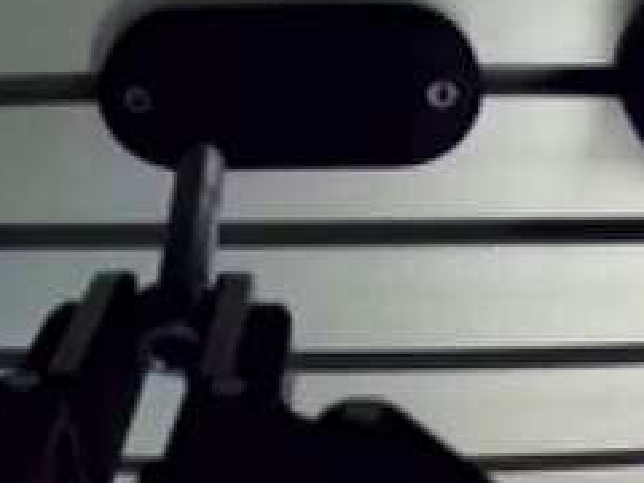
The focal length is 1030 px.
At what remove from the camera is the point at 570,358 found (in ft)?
1.112

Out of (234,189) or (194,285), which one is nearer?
(194,285)

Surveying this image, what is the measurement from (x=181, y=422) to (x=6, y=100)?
0.191m

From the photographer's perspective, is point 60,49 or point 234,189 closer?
point 60,49

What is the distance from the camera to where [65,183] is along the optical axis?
30.3cm

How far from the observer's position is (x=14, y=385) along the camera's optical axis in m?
0.138

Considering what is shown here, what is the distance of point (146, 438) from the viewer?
361 mm

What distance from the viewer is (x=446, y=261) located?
31.5cm

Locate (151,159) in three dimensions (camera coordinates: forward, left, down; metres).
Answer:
(0.280, 0.047, -0.022)

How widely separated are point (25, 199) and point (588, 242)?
17.4 cm

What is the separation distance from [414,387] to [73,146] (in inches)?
5.43

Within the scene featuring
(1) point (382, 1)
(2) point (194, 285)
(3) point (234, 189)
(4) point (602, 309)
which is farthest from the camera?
(4) point (602, 309)

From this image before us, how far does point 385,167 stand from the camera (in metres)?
0.298

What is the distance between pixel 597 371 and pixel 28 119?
20.1cm

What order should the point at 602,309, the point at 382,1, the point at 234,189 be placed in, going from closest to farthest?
the point at 382,1 → the point at 234,189 → the point at 602,309

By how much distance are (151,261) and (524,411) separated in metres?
0.137

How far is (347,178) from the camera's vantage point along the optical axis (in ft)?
0.984

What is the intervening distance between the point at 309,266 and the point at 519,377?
0.083 m

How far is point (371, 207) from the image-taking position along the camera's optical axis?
0.306m

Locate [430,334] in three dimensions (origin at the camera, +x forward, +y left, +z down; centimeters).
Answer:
(33.1, -3.5, 3.0)

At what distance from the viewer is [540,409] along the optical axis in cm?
34.8

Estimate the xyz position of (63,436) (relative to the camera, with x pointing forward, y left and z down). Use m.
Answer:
(0.132, 0.034, 0.026)

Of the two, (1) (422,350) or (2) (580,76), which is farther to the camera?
(1) (422,350)
